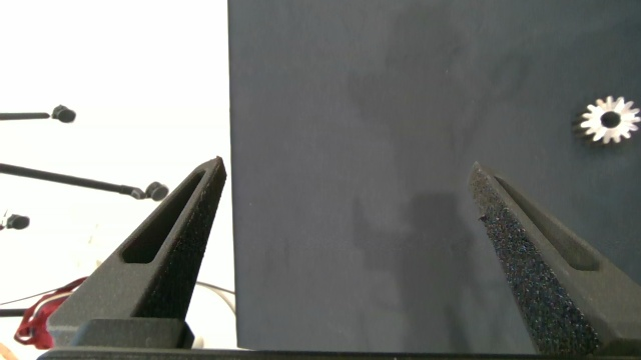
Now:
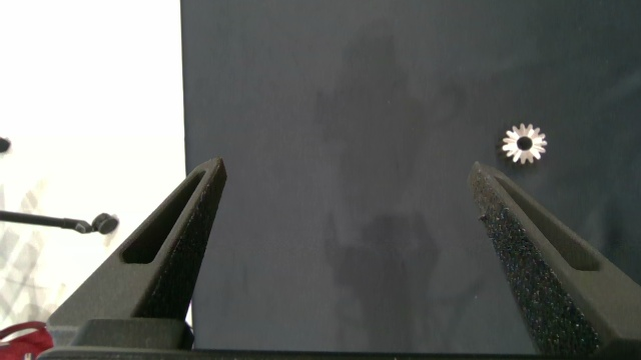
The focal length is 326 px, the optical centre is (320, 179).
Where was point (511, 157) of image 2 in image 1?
[591, 135]
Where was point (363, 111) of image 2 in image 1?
[416, 81]
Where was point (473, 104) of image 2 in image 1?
[547, 73]
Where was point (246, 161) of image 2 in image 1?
[291, 134]
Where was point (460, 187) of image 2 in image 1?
[524, 168]
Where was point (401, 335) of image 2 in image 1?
[446, 321]
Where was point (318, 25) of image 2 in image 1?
out of view
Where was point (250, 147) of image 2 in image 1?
[295, 119]
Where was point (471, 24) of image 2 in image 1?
out of view
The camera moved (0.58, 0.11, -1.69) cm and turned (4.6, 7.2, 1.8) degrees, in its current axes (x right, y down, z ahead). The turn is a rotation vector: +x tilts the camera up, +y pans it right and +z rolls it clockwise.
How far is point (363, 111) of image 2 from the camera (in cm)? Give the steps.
Match in image 1: (416, 81)
Lens distortion: small
Corrected for the turn = (416, 81) rotated by (-4.6, -7.2, -1.8) degrees = (369, 109)
Disparity in x = 369 − 363 = 6 px, too small to triangulate
Depth by eye ≈ 40.7 cm
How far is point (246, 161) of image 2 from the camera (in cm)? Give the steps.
Match in image 1: (291, 134)
Lens distortion: small
Corrected for the turn = (291, 134) rotated by (-4.6, -7.2, -1.8) degrees = (248, 161)
Disparity in x = 248 − 246 = 2 px, too small to triangulate
Depth by eye ≈ 43.3 cm
